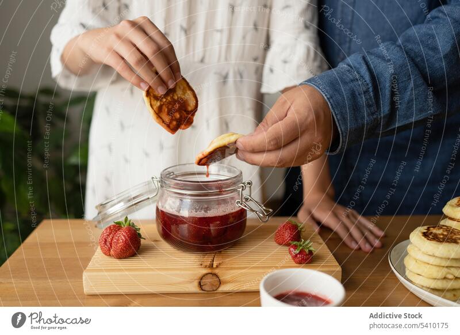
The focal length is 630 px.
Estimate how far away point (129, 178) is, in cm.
98.9
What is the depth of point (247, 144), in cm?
72.9
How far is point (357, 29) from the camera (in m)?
0.98
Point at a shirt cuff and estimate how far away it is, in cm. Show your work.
Pixel: (346, 105)
Edges: (336, 68), (357, 143)
Span in the image = √((357 - 336)² + (143 - 68)²) = 78 px
Real span ≈ 9.4 cm
Depth = focal length · real span / span in the image = 630 · 9.4 / 78 = 75.9 cm
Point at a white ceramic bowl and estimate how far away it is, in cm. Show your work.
Pixel: (300, 285)
Edges: (260, 286), (342, 286)
Span in the image = 342 - 260 = 82 px
Real span ≈ 8.3 cm
Depth = focal length · real span / span in the image = 630 · 8.3 / 82 = 63.8 cm
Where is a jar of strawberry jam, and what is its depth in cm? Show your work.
Pixel: (192, 206)
Edges: (98, 205), (272, 212)
Span in the image = √((272 - 98)² + (212 - 205)²) = 174 px
Real span ≈ 20.7 cm
Depth = focal length · real span / span in the image = 630 · 20.7 / 174 = 74.9 cm
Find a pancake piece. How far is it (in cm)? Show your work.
Pixel: (173, 106)
Edges: (148, 107), (197, 104)
Span in the image = √((197 - 148)² + (107 - 104)²) = 49 px
Real span ≈ 6.2 cm
Depth = focal length · real span / span in the image = 630 · 6.2 / 49 = 79.7 cm
